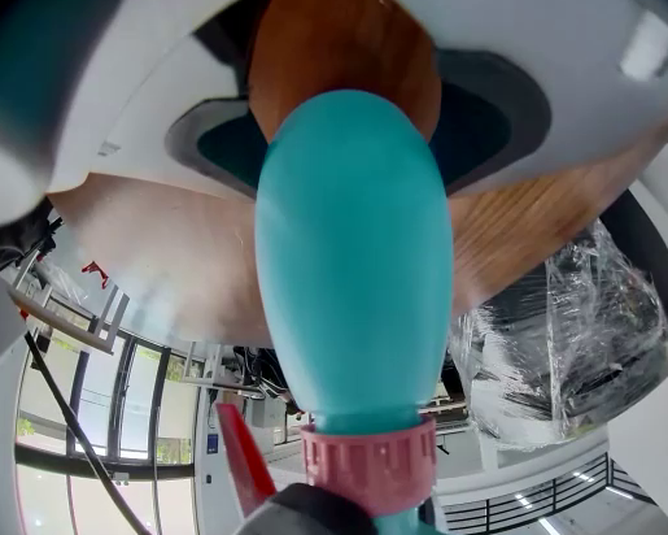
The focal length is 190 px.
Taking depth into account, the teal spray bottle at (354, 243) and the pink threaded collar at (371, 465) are 6cm apart.
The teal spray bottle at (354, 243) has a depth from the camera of 5cm.
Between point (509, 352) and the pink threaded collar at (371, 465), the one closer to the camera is the pink threaded collar at (371, 465).
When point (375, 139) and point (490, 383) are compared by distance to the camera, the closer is point (375, 139).
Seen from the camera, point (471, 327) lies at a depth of 42cm.
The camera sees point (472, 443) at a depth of 233cm.
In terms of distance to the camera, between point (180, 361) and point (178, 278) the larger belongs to point (180, 361).
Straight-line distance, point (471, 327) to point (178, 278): 60cm.
